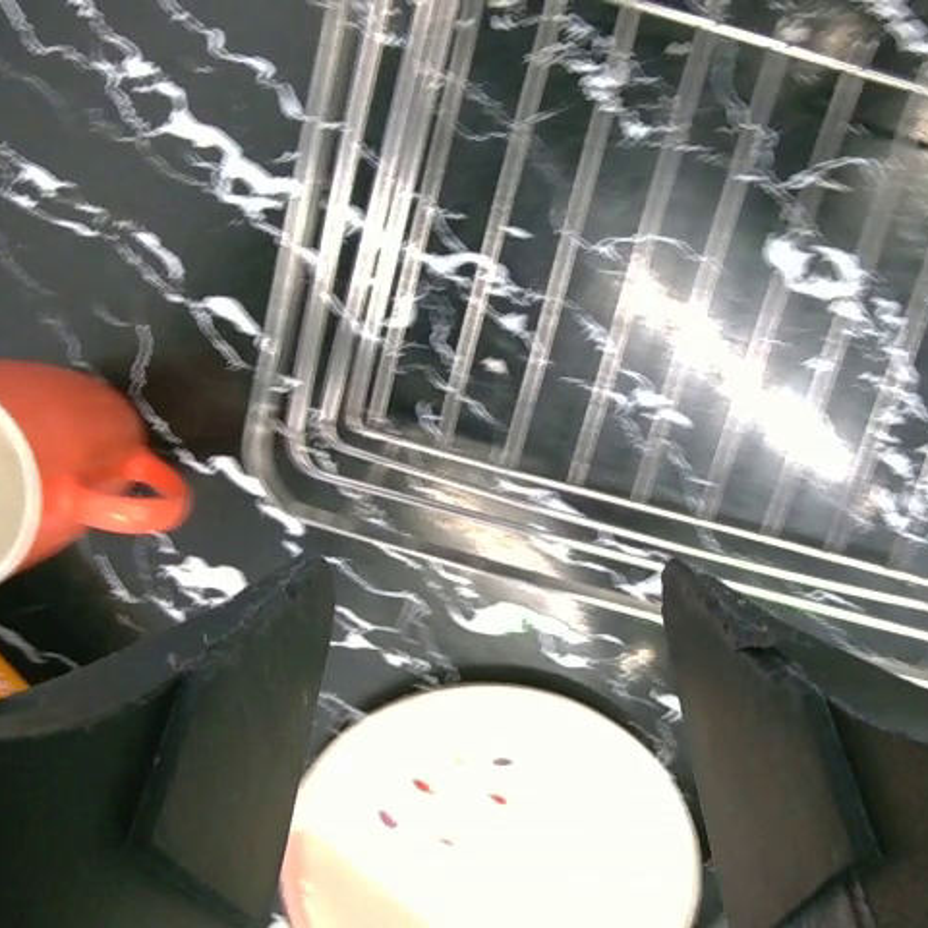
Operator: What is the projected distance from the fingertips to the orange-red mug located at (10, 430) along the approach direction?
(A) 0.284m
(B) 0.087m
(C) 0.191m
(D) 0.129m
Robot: B
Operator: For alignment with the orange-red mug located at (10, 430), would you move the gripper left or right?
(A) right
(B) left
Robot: B
